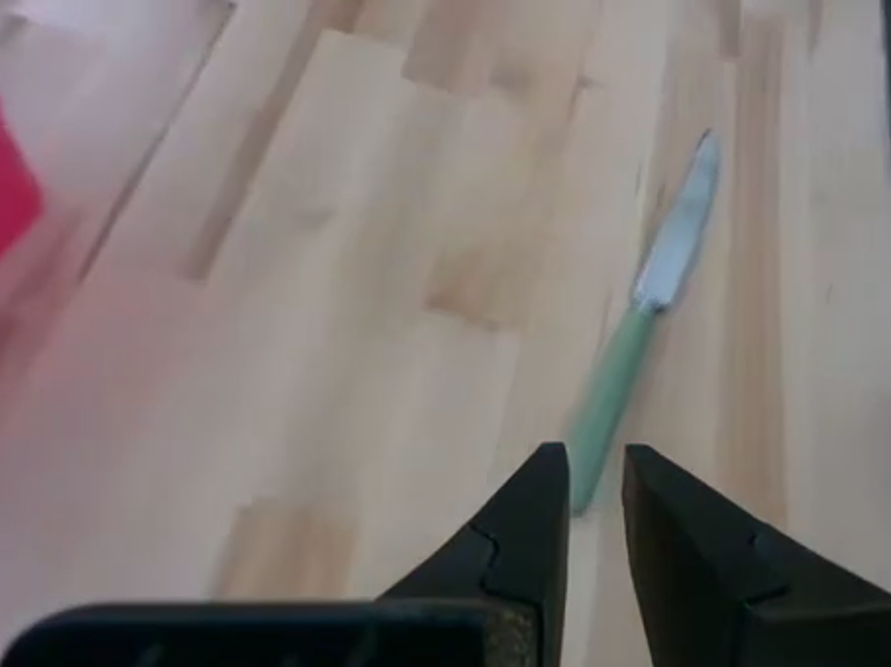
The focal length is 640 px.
**What is the distance between the camera and the silver blade near 676,248 in mm? A rough figure will do. Say it as you would aloud.**
three hundred three millimetres

**Which way to the silver blade near 676,248 from the tool tip, left or right?**
right

